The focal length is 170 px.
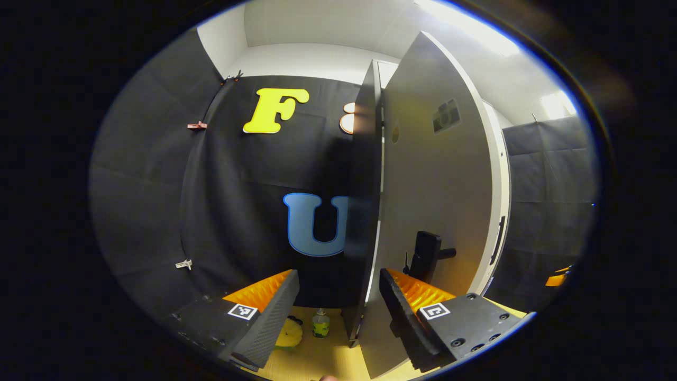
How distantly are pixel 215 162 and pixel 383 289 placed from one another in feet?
2.649

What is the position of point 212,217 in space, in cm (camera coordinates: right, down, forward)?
(-54.7, 12.4, 58.0)

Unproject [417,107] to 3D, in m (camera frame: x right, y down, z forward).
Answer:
(0.127, -0.155, 0.218)

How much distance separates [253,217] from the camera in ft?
2.071

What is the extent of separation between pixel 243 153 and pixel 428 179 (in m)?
0.722

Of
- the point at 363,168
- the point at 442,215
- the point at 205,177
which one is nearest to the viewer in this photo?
the point at 442,215

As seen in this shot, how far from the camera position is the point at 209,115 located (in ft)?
1.962

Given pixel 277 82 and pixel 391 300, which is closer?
pixel 391 300

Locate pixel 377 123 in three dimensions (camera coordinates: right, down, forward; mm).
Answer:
(88, -176, 344)

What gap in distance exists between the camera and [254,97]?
2.231 feet

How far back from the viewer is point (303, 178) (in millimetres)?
686

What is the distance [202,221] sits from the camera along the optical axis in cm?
55.6

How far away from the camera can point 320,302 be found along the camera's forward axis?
64.4cm

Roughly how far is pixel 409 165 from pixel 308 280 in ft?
2.225

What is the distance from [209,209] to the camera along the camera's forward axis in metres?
0.578

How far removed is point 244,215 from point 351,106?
0.777 m

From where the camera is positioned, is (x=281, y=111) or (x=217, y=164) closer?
(x=217, y=164)

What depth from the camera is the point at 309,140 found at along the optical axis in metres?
0.710

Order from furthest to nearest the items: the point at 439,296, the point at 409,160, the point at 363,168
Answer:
the point at 363,168, the point at 409,160, the point at 439,296

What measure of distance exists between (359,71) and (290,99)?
520mm

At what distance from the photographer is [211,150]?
60.2cm

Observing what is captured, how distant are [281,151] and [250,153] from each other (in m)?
0.141
